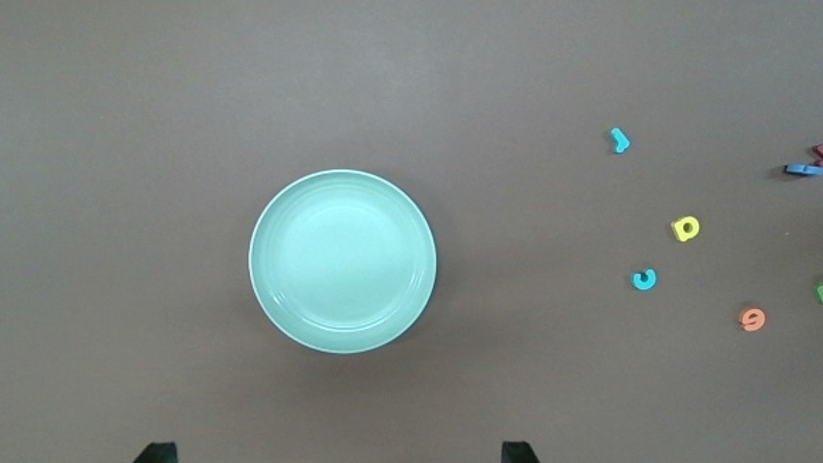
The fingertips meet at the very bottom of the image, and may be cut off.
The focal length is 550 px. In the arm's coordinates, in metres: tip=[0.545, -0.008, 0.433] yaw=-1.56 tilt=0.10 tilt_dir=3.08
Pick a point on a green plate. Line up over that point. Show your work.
Green plate: at (340, 249)
Going straight down, the gripper lands at: (369, 228)
Gap right in the picture ≈ -0.031 m
Gap up in the picture ≈ -0.023 m
Picture right, in the arm's axes = (cos(yaw), sin(yaw)) = (cos(-1.56), sin(-1.56)) = (0.011, -1.000)
Picture up, in the arm's axes = (-sin(yaw), cos(yaw)) = (1.000, 0.011)
Move = gap right · picture right + gap up · picture up = -0.031 · (0.011, -1.000) + (-0.023) · (1.000, 0.011) = (-0.023, 0.031) m
Target = tip + move = (0.545, -0.008) + (-0.023, 0.031) = (0.522, 0.023) m
Length of the move = √((-0.023)² + 0.031²) = 0.039 m
Lined up before the move (within 0.02 m)? 0.039 ≥ 0.02, so no
